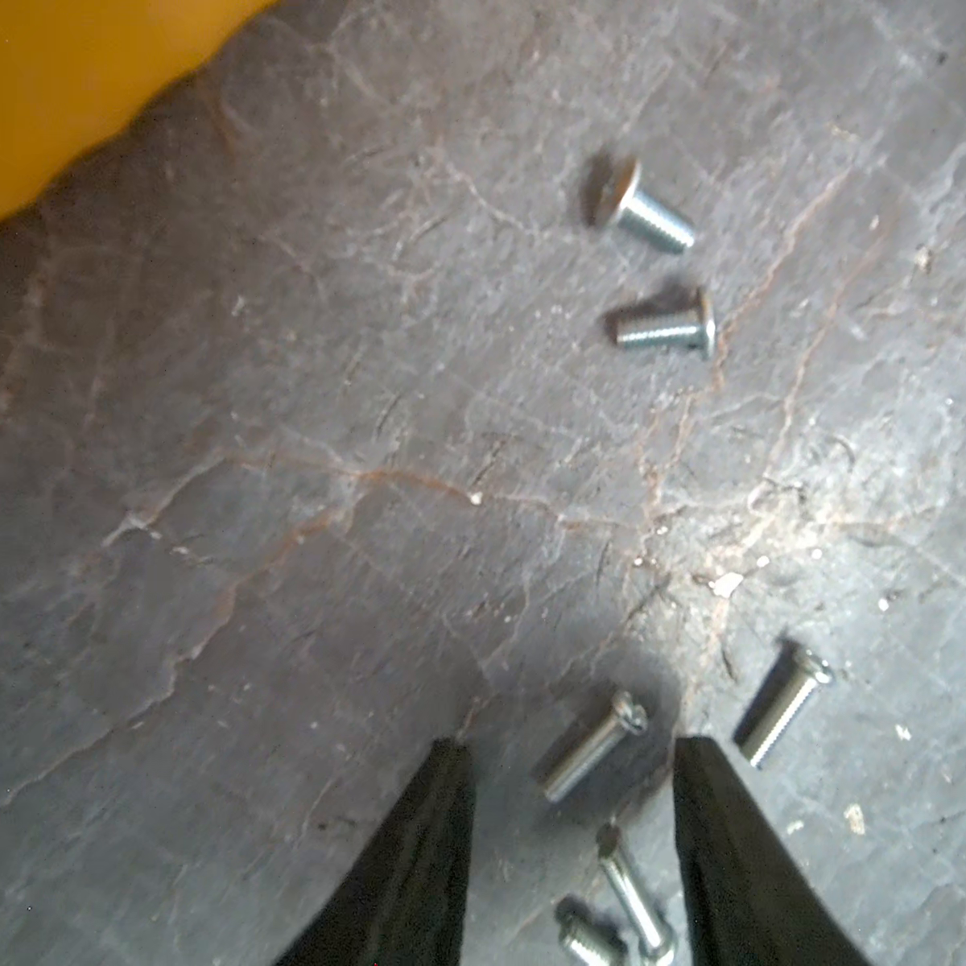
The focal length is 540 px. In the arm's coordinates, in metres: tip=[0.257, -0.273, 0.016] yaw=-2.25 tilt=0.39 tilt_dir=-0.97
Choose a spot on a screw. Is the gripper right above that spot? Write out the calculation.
Screw: pixel (625, 722)
Spot straight below the gripper: (563, 762)
Error right in the image: about 0.011 m
Error up in the image: about 0.009 m
Image right, in the arm's axes = (cos(yaw), sin(yaw)) = (cos(-2.25), sin(-2.25)) = (-0.628, -0.778)
Image up, in the arm's axes = (-sin(yaw), cos(yaw)) = (0.778, -0.628)
Move = error right * image right + error up * image up = 0.011 * (-0.628, -0.778) + 0.009 * (0.778, -0.628) = (0.000, -0.014) m
Goal = tip + move = (0.257, -0.273) + (0.000, -0.014) = (0.257, -0.287) m
Length of the move = sqrt(0.000^2 + (-0.014)^2) = 0.014 m
Lined up (within 0.02 m)? 0.014 < 0.02, so yes
